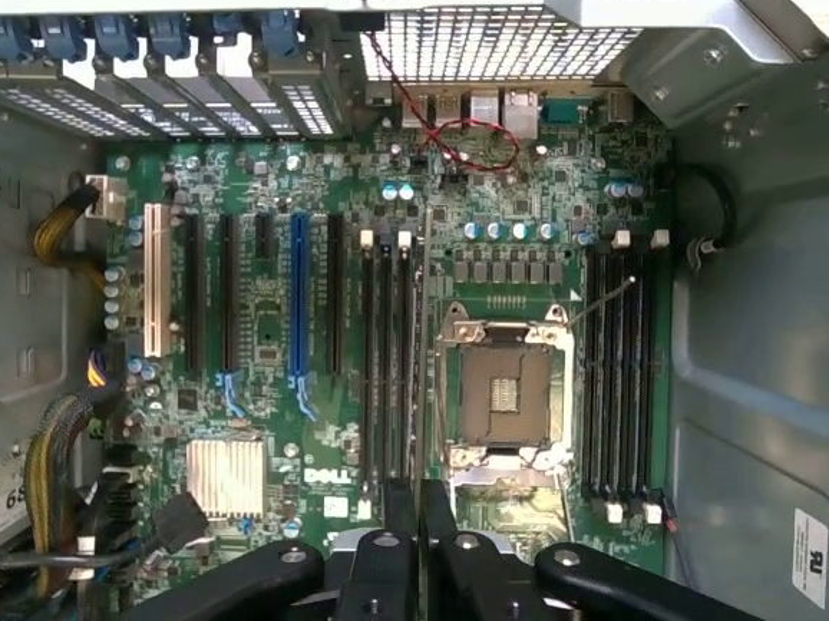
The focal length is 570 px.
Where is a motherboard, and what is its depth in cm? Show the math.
Position in the image: (349, 316)
Opposite edges: (128, 362), (668, 332)
Size in pixels = √((668 − 128)² + (362 − 332)²) = 541 px
Actual size ≈ 30.6 cm
Distance from the camera = focal length × actual size ÷ size in pixels = 570 × 30.6 ÷ 541 = 32.2 cm
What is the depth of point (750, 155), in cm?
23.9
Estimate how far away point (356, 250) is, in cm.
32.2
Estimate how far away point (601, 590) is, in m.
0.085
